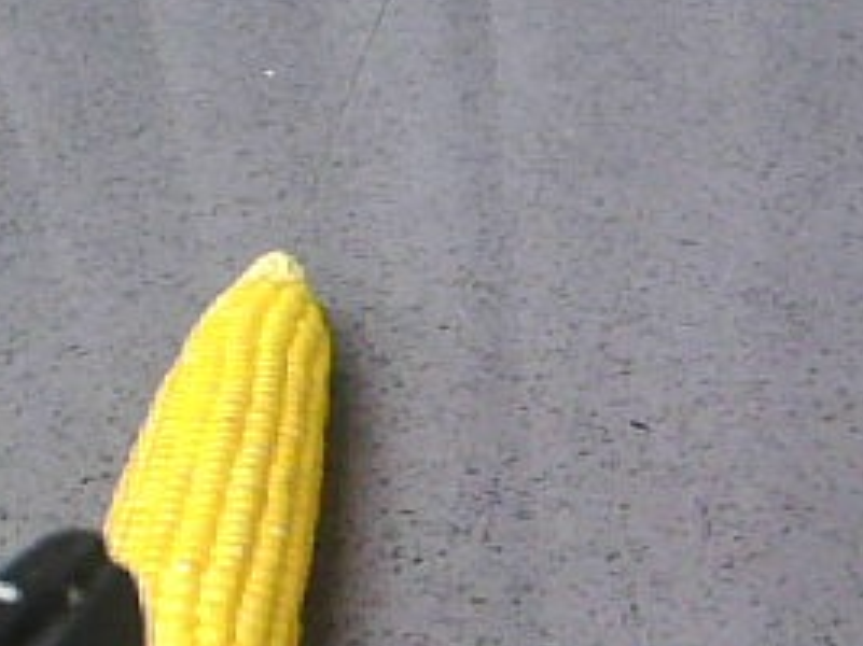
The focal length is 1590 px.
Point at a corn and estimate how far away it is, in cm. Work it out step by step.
Pixel: (218, 502)
Endpoints: (113, 504), (311, 532)
Size in the image = sqrt((311 - 113)^2 + (532 - 504)^2) = 200 px
Real size ≈ 4.6 cm
Depth = focal length * real size / size in the image = 1590 * 4.6 / 200 = 36.6 cm
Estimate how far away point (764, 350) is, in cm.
48.7
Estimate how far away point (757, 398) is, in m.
0.467
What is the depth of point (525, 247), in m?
0.539
